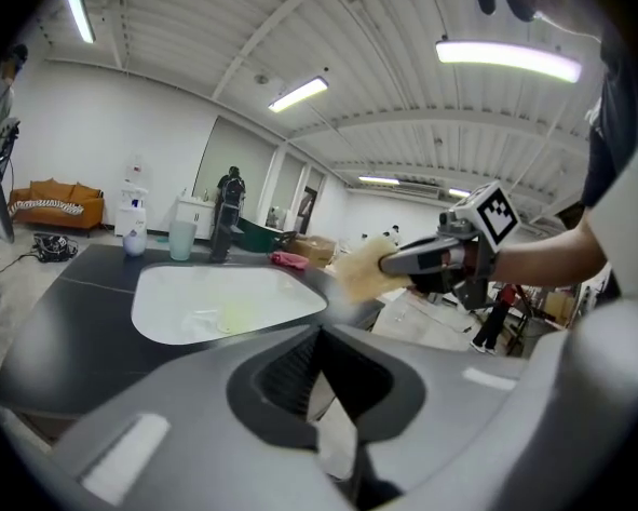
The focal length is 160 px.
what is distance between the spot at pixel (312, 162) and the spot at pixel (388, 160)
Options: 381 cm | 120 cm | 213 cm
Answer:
213 cm
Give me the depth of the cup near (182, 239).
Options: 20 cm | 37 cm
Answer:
37 cm
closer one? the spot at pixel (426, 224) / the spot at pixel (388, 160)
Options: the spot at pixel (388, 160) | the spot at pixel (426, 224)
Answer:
the spot at pixel (388, 160)
